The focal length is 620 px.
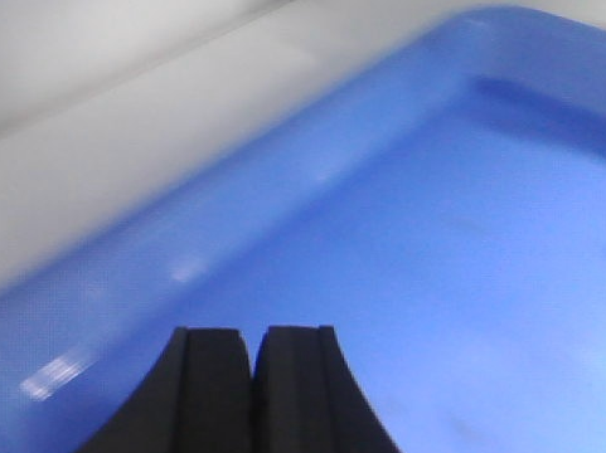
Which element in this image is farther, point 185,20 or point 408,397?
point 185,20

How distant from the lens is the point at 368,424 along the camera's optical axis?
0.087 metres

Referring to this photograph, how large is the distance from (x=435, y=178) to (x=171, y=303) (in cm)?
12.5

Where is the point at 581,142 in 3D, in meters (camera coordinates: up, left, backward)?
(0.037, -0.123, -0.287)

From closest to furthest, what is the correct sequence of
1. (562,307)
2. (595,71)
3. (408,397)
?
(408,397)
(562,307)
(595,71)

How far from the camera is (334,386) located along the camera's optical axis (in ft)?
0.311

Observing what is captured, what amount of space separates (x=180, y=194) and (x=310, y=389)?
0.495 ft

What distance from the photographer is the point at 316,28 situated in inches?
15.27

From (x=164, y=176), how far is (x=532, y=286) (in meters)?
0.162

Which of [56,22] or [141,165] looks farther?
[56,22]

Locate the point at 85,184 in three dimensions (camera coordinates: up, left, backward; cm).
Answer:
(2.0, 10.2, -28.5)

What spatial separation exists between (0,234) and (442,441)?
0.196 meters

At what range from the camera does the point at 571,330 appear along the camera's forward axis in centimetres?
21.5

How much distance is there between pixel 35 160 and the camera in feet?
0.985

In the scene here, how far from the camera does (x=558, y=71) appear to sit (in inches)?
11.92

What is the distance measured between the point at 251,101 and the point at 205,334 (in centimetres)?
23.5

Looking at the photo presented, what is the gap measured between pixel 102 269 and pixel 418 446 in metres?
0.118

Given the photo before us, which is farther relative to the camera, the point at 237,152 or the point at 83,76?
the point at 83,76

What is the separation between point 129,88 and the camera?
347 mm

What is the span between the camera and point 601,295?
0.739 feet

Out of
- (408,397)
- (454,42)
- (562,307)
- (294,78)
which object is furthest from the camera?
(294,78)

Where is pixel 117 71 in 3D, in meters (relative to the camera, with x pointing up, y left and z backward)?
(0.095, 0.113, -0.369)

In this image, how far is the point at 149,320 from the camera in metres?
0.221
